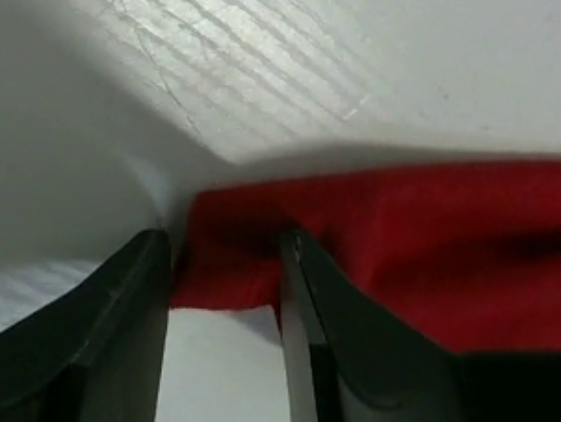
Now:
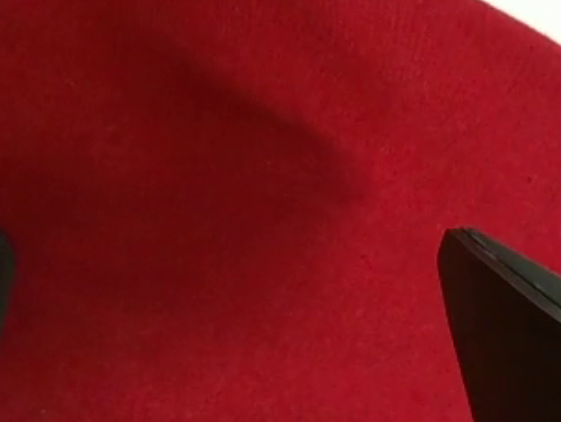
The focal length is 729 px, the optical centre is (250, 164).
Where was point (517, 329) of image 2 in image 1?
on the gripper
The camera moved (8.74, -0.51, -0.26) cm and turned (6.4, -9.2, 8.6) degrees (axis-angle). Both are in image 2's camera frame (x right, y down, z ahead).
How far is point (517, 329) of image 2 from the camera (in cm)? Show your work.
In image 1: it moves with the camera, so can't triangulate
Estimated depth ≈ 10.9 cm
